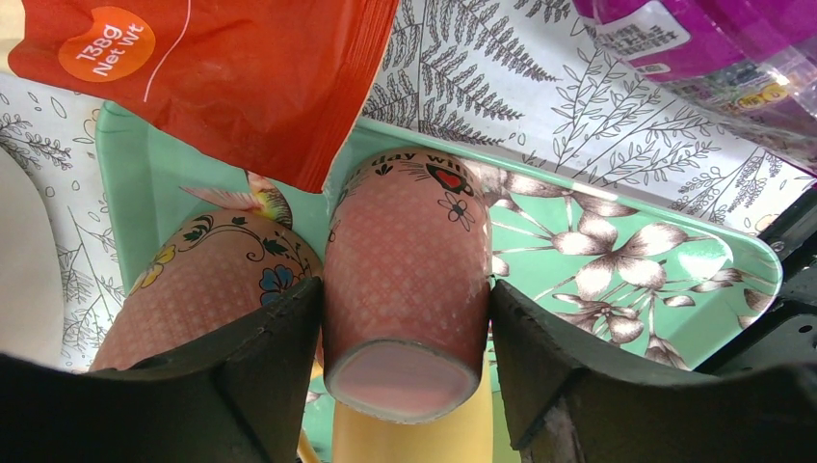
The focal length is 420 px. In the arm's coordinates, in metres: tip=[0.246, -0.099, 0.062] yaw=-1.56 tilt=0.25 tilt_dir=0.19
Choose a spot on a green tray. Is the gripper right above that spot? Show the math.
Green tray: pixel (693, 274)
Going straight down, the gripper lands at: (404, 288)
Gap right in the picture ≈ 0.143 m
Gap up in the picture ≈ -0.035 m (measured in the arm's xy plane; from this camera angle, the point appears above the landing spot)
Picture right, in the arm's axes = (cos(yaw), sin(yaw)) = (cos(-1.56), sin(-1.56)) = (0.011, -1.000)
Picture up, in the arm's axes = (-sin(yaw), cos(yaw)) = (1.000, 0.011)
Move = gap right × picture right + gap up × picture up = 0.143 × (0.011, -1.000) + (-0.035) × (1.000, 0.011) = (-0.033, -0.143) m
Target = tip + move = (0.246, -0.099) + (-0.033, -0.143) = (0.213, -0.242) m
Distance to move = √((-0.033)² + (-0.143)²) = 0.147 m
Lined up (within 0.02 m)? 0.147 ≥ 0.02, so no
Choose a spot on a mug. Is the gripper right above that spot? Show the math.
Mug: pixel (407, 269)
Going straight down, the gripper lands at: (404, 288)
Gap right in the picture ≈ 0.002 m
Gap up in the picture ≈ 0.022 m
Picture right, in the arm's axes = (cos(yaw), sin(yaw)) = (cos(-1.56), sin(-1.56)) = (0.011, -1.000)
Picture up, in the arm's axes = (-sin(yaw), cos(yaw)) = (1.000, 0.011)
Move = gap right × picture right + gap up × picture up = 0.002 × (0.011, -1.000) + 0.022 × (1.000, 0.011) = (0.022, -0.002) m
Target = tip + move = (0.246, -0.099) + (0.022, -0.002) = (0.268, -0.101) m
Distance to move = √(0.022² + (-0.002)²) = 0.022 m
Lined up (within 0.02 m)? 0.022 ≥ 0.02, so no
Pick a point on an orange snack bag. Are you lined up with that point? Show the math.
Orange snack bag: pixel (245, 74)
Going straight down, the gripper lands at: (404, 288)
Gap right in the picture ≈ -0.049 m
Gap up in the picture ≈ 0.069 m
Picture right, in the arm's axes = (cos(yaw), sin(yaw)) = (cos(-1.56), sin(-1.56)) = (0.011, -1.000)
Picture up, in the arm's axes = (-sin(yaw), cos(yaw)) = (1.000, 0.011)
Move = gap right × picture right + gap up × picture up = -0.049 × (0.011, -1.000) + 0.069 × (1.000, 0.011) = (0.068, 0.050) m
Target = tip + move = (0.246, -0.099) + (0.068, 0.050) = (0.314, -0.049) m
Distance to move = √(0.068² + 0.050²) = 0.084 m
Lined up (within 0.02 m)? 0.084 ≥ 0.02, so no
